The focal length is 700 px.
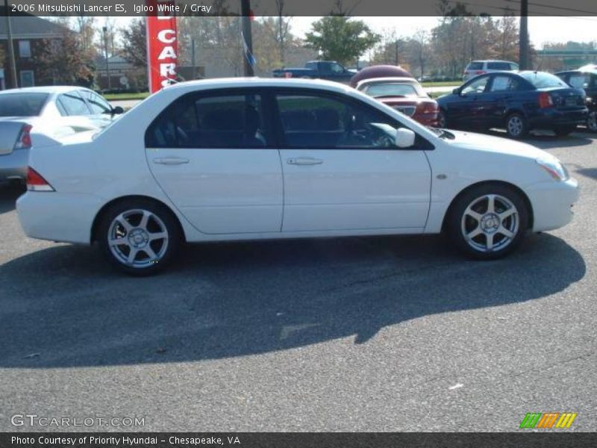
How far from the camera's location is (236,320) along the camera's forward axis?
16.6ft

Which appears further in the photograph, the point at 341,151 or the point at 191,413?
the point at 341,151

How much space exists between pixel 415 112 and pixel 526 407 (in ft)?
34.4

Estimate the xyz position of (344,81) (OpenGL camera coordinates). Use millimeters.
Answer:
(2402, 7478, -36812)

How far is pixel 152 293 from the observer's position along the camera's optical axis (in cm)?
571

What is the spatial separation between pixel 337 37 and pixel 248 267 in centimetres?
3886

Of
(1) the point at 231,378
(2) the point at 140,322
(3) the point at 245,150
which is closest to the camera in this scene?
(1) the point at 231,378

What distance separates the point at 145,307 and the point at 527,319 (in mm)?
2806

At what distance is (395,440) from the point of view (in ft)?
11.2

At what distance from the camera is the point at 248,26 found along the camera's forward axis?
20.9 meters

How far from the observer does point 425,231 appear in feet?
20.4

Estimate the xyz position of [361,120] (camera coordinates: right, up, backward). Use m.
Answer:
(0.55, 0.90, -6.14)

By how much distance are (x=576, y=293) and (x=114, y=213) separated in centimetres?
379

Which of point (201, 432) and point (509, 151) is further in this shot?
point (509, 151)

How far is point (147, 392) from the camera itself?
3.97 m

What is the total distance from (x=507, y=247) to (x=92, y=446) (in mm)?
4076

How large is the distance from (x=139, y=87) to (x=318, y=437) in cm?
5442

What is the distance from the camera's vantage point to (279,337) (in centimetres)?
472

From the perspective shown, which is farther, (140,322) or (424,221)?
(424,221)

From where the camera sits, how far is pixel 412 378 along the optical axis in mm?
4062

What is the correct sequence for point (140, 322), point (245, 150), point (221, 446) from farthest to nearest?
point (245, 150) → point (140, 322) → point (221, 446)

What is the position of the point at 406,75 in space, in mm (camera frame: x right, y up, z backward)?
(3279, 4504, -21391)

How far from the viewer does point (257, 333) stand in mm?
4801
